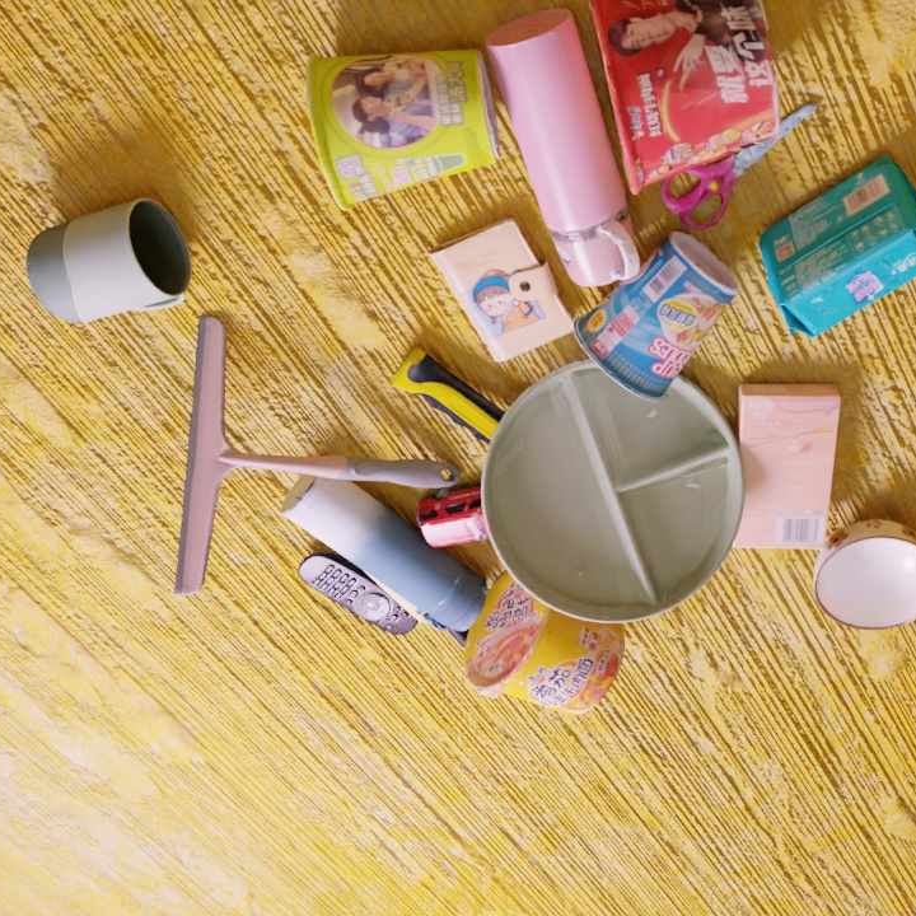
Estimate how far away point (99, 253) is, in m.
0.928
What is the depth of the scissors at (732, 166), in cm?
88.6
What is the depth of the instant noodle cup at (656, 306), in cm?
93.0
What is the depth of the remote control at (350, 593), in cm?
119.4
